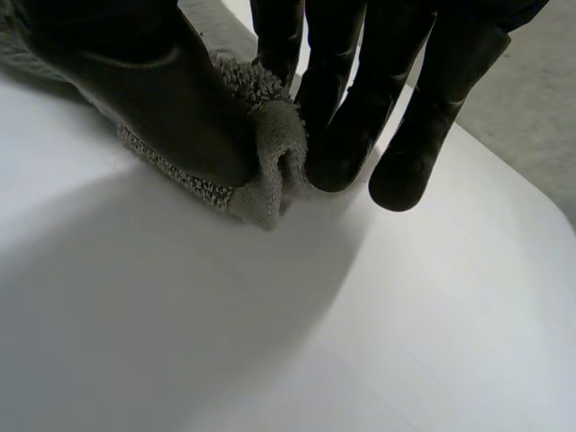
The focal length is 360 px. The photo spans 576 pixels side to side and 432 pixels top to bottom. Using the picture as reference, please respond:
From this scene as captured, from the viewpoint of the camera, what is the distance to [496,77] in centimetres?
51.8

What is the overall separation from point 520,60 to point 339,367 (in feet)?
1.791

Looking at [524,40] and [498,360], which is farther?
[524,40]

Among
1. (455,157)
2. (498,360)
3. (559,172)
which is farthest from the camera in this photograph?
(559,172)

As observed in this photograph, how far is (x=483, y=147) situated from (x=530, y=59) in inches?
5.14

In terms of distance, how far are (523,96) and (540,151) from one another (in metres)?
0.088

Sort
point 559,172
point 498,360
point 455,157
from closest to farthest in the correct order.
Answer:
point 498,360 → point 455,157 → point 559,172

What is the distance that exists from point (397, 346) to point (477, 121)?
49.9cm

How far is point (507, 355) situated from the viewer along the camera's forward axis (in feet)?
0.707

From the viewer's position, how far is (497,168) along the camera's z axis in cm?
49.4

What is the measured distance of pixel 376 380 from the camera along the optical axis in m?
0.156

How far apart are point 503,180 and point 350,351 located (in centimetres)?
41.8

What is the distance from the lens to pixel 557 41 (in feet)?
1.553

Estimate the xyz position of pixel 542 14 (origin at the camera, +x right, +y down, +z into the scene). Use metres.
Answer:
(0.343, -0.264, 0.469)

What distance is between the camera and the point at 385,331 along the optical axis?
17.4 centimetres

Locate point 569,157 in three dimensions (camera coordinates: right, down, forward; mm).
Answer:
(422, -82, 521)

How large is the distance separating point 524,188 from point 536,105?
12.6 centimetres

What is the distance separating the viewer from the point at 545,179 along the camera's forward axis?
545mm

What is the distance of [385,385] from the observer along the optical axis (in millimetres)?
157

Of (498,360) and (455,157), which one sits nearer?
(498,360)

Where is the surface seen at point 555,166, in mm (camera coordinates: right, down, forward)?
(411, -70, 533)

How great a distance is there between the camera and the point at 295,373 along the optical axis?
13.7cm
